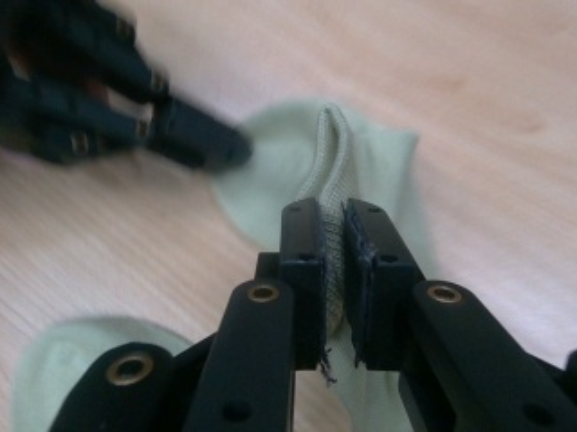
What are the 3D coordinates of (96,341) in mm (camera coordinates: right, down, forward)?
(-75, 49, 154)

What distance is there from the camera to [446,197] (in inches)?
7.02

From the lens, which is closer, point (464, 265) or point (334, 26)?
point (464, 265)

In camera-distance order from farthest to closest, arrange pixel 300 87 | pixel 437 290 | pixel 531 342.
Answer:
1. pixel 300 87
2. pixel 531 342
3. pixel 437 290

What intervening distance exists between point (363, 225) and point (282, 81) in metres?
0.138

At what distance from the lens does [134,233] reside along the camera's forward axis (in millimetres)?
180

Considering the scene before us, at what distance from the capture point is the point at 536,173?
0.180 m

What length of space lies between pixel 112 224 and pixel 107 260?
0.017 meters

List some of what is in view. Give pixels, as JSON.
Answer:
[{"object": "sock", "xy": [334, 180]}]

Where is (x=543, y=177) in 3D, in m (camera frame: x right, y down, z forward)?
(0.118, -0.018, 0.180)

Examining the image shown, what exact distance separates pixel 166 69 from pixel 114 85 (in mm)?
62

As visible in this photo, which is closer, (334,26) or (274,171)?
(274,171)

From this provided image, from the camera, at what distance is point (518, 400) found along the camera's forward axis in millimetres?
49

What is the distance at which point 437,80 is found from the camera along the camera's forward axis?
204 millimetres

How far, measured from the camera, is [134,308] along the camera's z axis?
166mm

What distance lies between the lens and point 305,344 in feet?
0.263

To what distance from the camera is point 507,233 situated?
170 millimetres

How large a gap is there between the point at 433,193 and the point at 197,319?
0.119 meters
